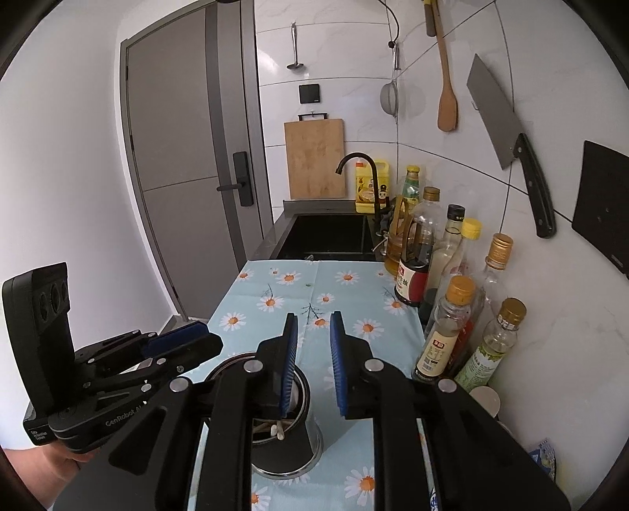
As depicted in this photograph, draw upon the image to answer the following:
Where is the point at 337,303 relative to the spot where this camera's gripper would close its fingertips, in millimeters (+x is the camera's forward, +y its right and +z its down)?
(413, 57, 61)

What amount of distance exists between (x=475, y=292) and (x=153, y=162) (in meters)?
1.54

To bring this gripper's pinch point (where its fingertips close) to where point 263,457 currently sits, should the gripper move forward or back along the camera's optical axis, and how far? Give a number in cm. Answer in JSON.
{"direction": "forward", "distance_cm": 4.3}

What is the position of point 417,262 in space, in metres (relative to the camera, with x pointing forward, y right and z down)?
(0.464, 0.218, 0.004)

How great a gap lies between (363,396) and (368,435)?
29.8 centimetres

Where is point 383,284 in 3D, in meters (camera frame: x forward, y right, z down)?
(0.589, 0.180, 0.060)

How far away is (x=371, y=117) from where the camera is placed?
880 mm

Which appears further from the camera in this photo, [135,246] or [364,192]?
[135,246]

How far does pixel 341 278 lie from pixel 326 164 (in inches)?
23.76

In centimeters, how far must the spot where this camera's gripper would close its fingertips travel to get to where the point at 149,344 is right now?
13.3

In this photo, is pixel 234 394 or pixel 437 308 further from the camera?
pixel 437 308

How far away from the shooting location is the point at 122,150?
3.427 ft

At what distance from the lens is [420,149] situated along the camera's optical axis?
0.63m

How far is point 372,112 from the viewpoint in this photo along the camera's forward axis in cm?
86.7

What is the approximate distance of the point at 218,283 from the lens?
149.6 centimetres

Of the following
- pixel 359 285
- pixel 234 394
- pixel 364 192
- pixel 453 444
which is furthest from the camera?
pixel 364 192

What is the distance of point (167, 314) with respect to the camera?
163.8 centimetres

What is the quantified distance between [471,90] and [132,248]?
1.79 metres

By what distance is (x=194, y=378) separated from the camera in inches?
14.58

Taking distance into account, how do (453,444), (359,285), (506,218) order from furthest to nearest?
(359,285), (506,218), (453,444)

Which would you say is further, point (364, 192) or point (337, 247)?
point (337, 247)

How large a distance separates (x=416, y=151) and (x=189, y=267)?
145.4 cm

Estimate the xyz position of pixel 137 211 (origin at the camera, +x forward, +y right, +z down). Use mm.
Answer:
(1264, -1147, -324)

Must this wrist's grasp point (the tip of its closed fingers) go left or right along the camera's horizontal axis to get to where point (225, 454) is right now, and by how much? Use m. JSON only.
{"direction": "left", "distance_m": 0.022}

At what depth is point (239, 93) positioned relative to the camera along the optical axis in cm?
89.1

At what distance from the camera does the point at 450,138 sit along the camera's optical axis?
0.41 metres

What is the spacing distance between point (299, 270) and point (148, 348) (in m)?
0.54
